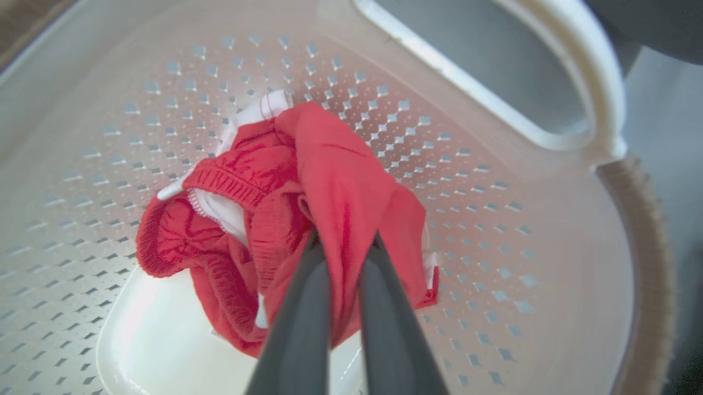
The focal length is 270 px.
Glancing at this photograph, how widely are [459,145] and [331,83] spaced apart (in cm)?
7.6

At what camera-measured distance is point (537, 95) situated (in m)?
0.267

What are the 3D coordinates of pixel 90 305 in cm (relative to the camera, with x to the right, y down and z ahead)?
(-16.1, 7.1, 15.5)

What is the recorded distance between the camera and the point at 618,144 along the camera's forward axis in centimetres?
8.6

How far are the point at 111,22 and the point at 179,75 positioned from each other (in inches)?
1.38

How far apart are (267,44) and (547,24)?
0.362ft

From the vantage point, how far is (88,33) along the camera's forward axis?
3.27 inches

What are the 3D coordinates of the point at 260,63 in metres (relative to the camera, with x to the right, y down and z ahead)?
(-0.048, -0.065, 0.137)

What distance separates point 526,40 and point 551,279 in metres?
0.257

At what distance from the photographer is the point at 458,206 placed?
0.173 meters

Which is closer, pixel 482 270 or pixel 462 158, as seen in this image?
pixel 462 158

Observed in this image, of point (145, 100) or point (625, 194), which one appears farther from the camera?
point (145, 100)

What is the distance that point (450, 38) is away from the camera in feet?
0.857

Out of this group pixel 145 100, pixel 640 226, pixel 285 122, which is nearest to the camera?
pixel 640 226

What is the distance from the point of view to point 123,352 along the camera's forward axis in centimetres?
18.9

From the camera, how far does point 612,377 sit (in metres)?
0.092

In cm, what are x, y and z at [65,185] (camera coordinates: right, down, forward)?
(-12.5, -0.2, 11.0)

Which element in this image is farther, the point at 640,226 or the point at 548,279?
the point at 548,279

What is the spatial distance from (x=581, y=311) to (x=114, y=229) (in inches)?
9.33

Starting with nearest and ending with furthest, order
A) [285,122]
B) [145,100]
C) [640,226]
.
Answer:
[640,226]
[145,100]
[285,122]

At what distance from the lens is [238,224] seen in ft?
0.508

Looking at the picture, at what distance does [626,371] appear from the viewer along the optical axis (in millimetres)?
89

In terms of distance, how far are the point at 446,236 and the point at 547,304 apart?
7.7cm
